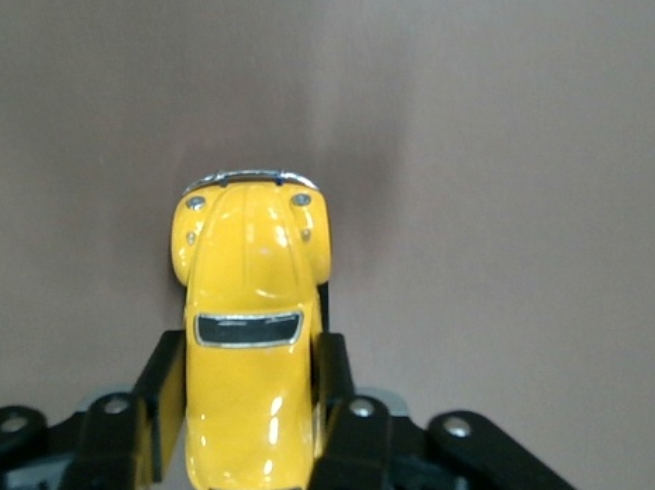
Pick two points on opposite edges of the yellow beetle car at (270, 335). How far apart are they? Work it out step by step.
Physical size ≈ 3.6 cm
Edge pixels: (186, 335), (317, 335)
Apparent size = 317 − 186 = 131 px
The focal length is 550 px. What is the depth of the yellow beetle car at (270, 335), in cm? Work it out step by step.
Distance = focal length × physical size / apparent size = 550 × 3.6 / 131 = 15.1 cm
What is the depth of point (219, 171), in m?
0.172
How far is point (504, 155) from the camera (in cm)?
17.4
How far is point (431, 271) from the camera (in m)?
0.176
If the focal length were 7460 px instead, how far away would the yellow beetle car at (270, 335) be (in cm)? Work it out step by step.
Distance = focal length × physical size / apparent size = 7460 × 3.6 / 131 = 205.0 cm
